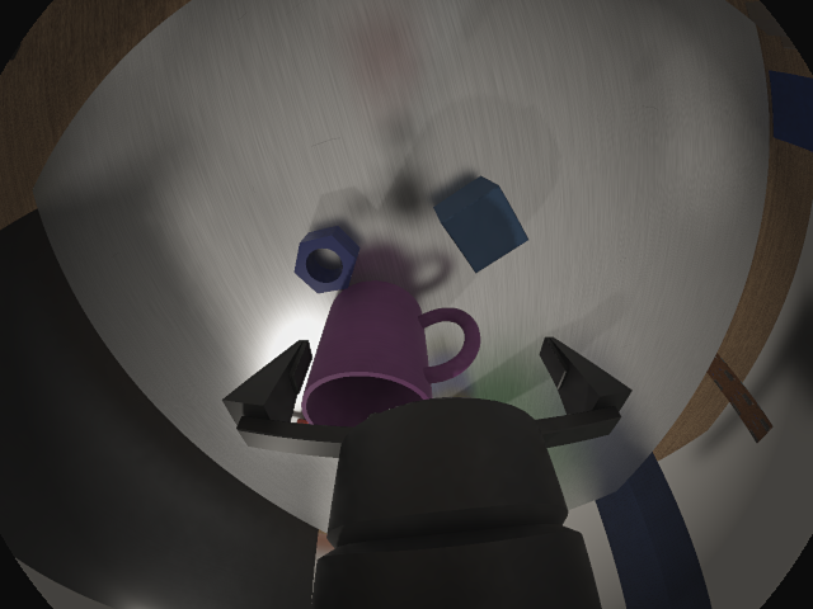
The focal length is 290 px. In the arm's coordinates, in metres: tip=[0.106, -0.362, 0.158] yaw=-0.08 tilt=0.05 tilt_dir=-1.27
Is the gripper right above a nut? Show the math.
Nut: at (319, 273)
Going straight down, the gripper lands at: (416, 252)
Error right in the picture ≈ -0.068 m
Error up in the picture ≈ -0.010 m
Picture right, in the arm's axes = (cos(yaw), sin(yaw)) = (cos(-0.08), sin(-0.08)) = (0.997, -0.080)
Picture up, in the arm's axes = (-sin(yaw), cos(yaw)) = (0.080, 0.997)
Move = error right × picture right + error up × picture up = -0.068 × (0.997, -0.080) + (-0.010) × (0.080, 0.997) = (-0.069, -0.005) m
Target = tip + move = (0.106, -0.362) + (-0.069, -0.005) = (0.037, -0.367) m
Length of the move = √((-0.069)² + (-0.005)²) = 0.069 m
Lined up (within 0.02 m)? 0.069 ≥ 0.02, so no
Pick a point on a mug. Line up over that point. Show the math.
Mug: at (380, 348)
Going straight down, the gripper lands at: (416, 252)
Error right in the picture ≈ -0.023 m
Error up in the picture ≈ -0.023 m
Picture right, in the arm's axes = (cos(yaw), sin(yaw)) = (cos(-0.08), sin(-0.08)) = (0.997, -0.080)
Picture up, in the arm's axes = (-sin(yaw), cos(yaw)) = (0.080, 0.997)
Move = error right × picture right + error up × picture up = -0.023 × (0.997, -0.080) + (-0.023) × (0.080, 0.997) = (-0.025, -0.021) m
Target = tip + move = (0.106, -0.362) + (-0.025, -0.021) = (0.081, -0.383) m
Length of the move = √((-0.025)² + (-0.021)²) = 0.033 m
Already lined up (within 0.02 m)? 0.033 ≥ 0.02, so no
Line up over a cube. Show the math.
Cube: at (480, 222)
Going straight down, the gripper lands at: (416, 252)
Error right in the picture ≈ 0.032 m
Error up in the picture ≈ 0.034 m
Picture right, in the arm's axes = (cos(yaw), sin(yaw)) = (cos(-0.08), sin(-0.08)) = (0.997, -0.080)
Picture up, in the arm's axes = (-sin(yaw), cos(yaw)) = (0.080, 0.997)
Move = error right × picture right + error up × picture up = 0.032 × (0.997, -0.080) + 0.034 × (0.080, 0.997) = (0.035, 0.031) m
Target = tip + move = (0.106, -0.362) + (0.035, 0.031) = (0.141, -0.331) m
Length of the move = √(0.035² + 0.031²) = 0.047 m
Already lined up (within 0.02 m)? 0.047 ≥ 0.02, so no
